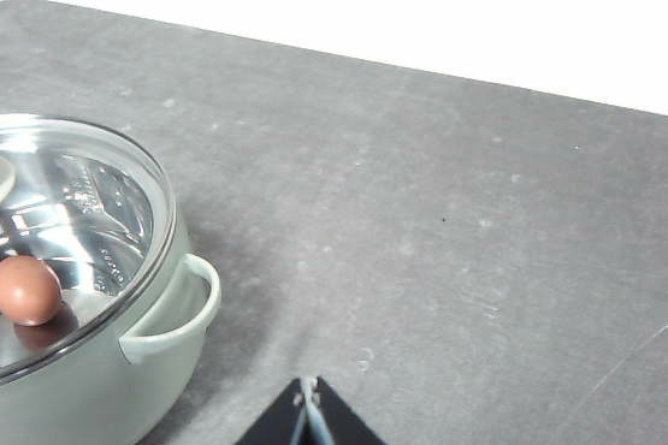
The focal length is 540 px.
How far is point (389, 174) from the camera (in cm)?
58.2
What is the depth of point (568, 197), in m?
0.56
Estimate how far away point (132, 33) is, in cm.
81.3
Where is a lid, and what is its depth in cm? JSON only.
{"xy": [61, 191], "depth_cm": 41.6}
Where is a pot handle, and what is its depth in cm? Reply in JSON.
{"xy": [136, 345], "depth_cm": 29.5}
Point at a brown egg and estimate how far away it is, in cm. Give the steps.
Location: (24, 285)
Endpoints: (25, 256), (25, 325)
Size in pixels = 325 - 256 = 69 px
True size ≈ 4.6 cm
Depth = focal length × true size / size in pixels = 540 × 4.6 / 69 = 36.0 cm
